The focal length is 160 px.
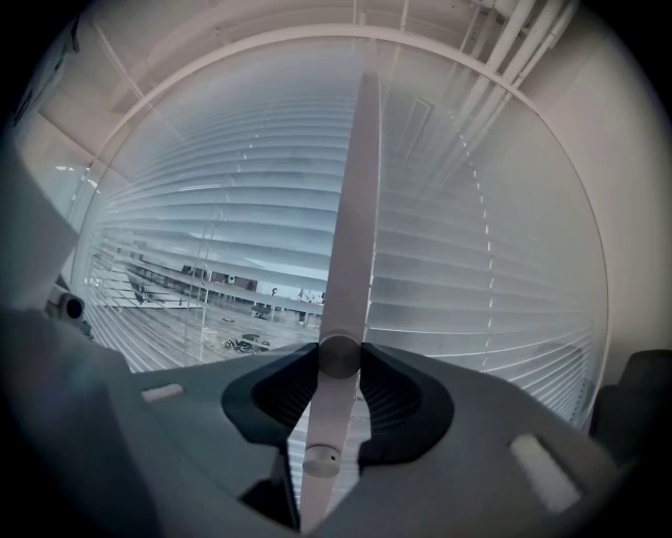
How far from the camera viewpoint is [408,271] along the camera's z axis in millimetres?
147

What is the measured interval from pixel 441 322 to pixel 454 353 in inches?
1.61

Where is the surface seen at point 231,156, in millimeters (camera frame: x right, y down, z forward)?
(-156, -163, 182)

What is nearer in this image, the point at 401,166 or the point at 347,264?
the point at 347,264

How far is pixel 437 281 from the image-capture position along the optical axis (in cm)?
14.6

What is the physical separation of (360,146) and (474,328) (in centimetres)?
22.0

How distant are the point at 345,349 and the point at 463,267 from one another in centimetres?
15.1

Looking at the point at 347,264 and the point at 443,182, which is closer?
the point at 347,264

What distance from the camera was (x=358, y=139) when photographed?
0.125 meters

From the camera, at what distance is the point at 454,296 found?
0.143 m

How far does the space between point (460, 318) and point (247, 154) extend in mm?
338

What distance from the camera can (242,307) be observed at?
0.482ft

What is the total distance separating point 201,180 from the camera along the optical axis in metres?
0.176

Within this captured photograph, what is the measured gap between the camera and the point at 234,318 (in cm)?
14.5

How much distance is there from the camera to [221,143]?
0.617 ft

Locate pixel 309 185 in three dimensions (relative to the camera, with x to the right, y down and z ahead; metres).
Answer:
(-0.032, -0.092, 0.169)

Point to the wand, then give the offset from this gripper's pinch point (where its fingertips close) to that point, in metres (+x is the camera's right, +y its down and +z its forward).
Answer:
(355, 188), offset (0.022, -0.115, 0.013)
